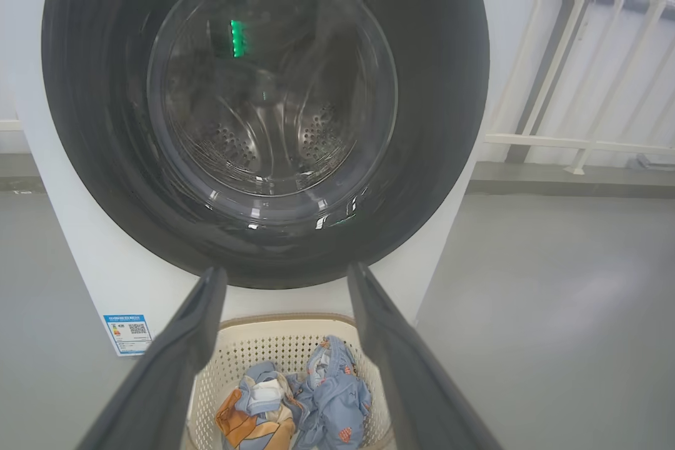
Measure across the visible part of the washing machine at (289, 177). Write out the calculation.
Physical size ≈ 57.9 cm
Endpoints: (42, 177), (469, 177)
Size in the image = 469 - 42 = 427 px
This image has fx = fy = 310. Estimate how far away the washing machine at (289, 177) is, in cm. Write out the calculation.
Depth = focal length · physical size / size in the image = 310 · 57.9 / 427 = 42.0 cm
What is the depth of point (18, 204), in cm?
103.7
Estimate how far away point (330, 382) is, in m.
0.479
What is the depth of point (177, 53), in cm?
34.2
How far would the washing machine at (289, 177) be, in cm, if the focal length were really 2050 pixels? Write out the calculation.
Depth = focal length · physical size / size in the image = 2050 · 57.9 / 427 = 278.0 cm
